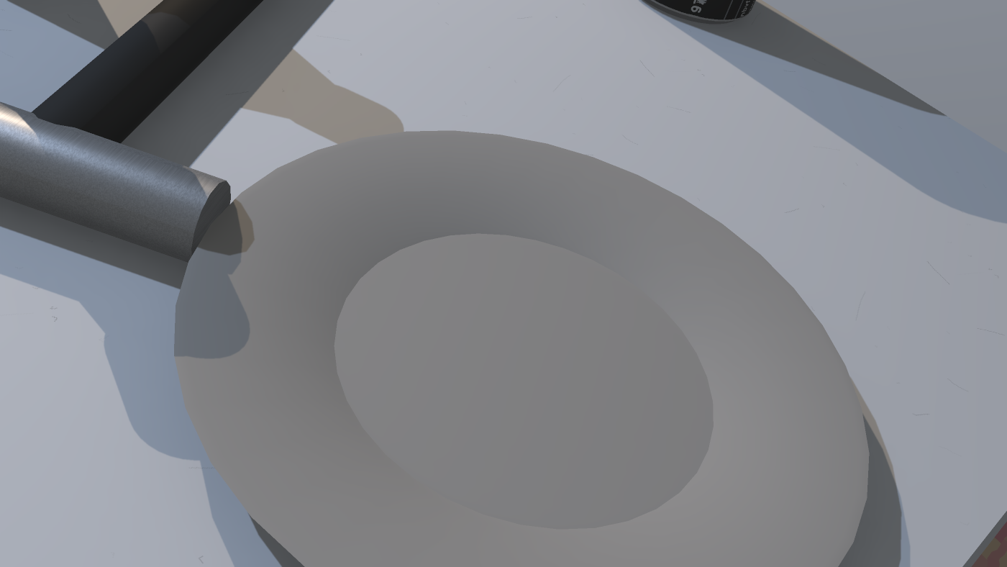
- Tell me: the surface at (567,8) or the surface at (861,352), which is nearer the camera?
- the surface at (861,352)
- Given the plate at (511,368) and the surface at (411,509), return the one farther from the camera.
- the plate at (511,368)
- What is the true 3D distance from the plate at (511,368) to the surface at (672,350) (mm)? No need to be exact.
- approximately 57 mm
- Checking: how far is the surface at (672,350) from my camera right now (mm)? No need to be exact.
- approximately 331 mm
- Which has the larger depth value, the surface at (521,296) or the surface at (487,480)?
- the surface at (521,296)
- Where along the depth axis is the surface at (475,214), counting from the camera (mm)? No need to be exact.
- approximately 352 mm
